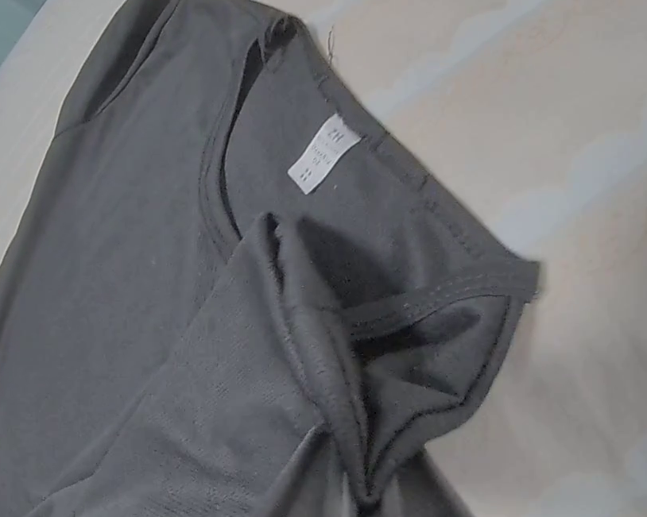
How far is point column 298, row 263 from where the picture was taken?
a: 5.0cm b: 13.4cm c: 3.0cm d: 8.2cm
b

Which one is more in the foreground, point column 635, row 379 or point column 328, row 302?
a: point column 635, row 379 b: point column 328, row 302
a

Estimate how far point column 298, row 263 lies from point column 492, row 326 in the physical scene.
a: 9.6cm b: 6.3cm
b

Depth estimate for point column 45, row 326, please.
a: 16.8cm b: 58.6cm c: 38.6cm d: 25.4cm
d

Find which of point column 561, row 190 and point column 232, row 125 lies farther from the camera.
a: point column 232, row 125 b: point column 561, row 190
a

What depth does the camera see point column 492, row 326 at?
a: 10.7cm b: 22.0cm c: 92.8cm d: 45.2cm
a

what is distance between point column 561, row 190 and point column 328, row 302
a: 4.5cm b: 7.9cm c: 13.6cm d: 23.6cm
b

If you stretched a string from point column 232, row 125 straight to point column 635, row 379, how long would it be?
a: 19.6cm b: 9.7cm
a

